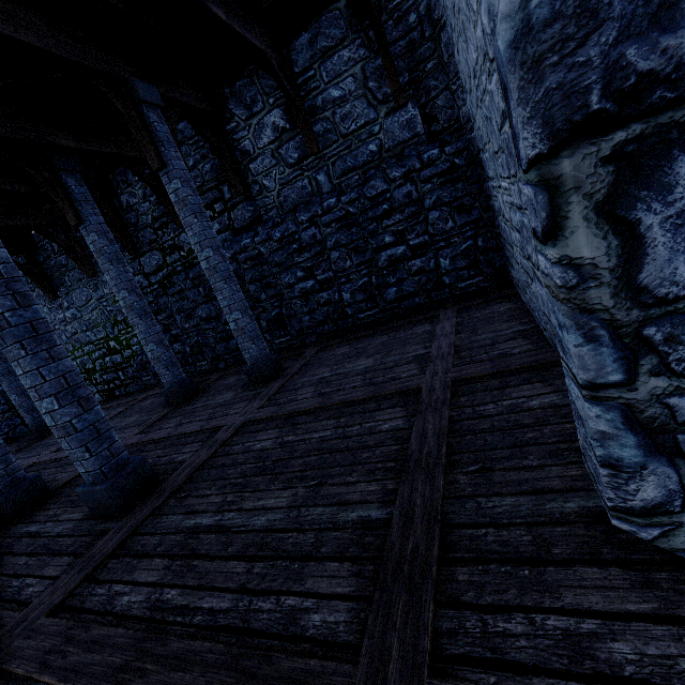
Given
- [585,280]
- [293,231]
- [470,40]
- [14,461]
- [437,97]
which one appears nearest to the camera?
[585,280]

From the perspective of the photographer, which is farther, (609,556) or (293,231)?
(293,231)

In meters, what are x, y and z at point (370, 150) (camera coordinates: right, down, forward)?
(0.58, -3.92, 7.00)

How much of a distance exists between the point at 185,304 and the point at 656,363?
1025cm

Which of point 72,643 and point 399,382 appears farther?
point 399,382

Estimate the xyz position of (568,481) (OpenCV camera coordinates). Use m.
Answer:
(1.35, 0.82, 2.04)

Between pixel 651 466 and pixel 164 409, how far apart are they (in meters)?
8.34

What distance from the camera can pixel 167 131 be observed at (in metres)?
5.90

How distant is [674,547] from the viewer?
4.32 ft

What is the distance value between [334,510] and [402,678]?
3.92 ft

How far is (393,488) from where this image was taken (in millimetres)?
2535

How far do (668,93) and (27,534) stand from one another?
6.45m

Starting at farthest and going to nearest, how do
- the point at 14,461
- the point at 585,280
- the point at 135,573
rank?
the point at 14,461 → the point at 135,573 → the point at 585,280

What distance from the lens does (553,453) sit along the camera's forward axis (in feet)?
7.48

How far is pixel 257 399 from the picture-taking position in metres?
5.71

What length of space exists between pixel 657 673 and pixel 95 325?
559 inches

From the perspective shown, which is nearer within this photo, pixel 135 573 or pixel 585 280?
pixel 585 280

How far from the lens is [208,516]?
309 centimetres

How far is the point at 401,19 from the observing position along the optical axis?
620 cm

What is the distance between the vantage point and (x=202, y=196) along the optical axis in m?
8.67

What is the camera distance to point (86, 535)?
11.9 ft

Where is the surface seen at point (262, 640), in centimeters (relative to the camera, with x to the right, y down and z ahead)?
(-42, 158, 182)

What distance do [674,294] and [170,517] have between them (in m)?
3.95
